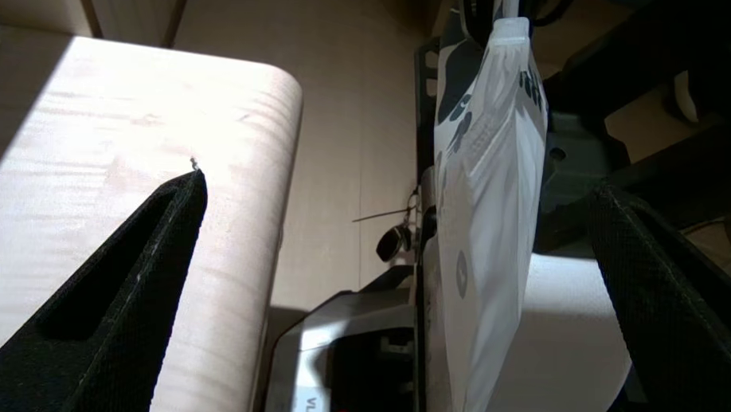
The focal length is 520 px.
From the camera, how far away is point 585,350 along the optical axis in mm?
262

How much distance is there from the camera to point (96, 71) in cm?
45.1

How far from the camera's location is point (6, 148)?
0.40 metres

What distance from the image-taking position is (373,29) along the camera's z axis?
1.72 m

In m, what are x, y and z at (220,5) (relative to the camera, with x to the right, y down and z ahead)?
(-0.457, -0.640, 1.649)

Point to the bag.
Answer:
(490,233)

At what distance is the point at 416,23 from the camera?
1.78 metres

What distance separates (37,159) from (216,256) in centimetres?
16.3

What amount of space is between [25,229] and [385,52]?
1438 millimetres

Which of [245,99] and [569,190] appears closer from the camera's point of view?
[569,190]

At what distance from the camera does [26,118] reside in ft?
1.36

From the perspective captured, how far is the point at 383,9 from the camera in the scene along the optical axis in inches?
70.42

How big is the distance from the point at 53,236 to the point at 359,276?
906mm

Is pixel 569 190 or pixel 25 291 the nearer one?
pixel 569 190

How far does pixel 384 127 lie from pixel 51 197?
1180 mm

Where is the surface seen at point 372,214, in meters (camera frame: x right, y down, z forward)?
(0.020, 0.021, 1.334)

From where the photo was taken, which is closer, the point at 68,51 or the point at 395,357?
the point at 68,51

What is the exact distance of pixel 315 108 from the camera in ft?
4.87
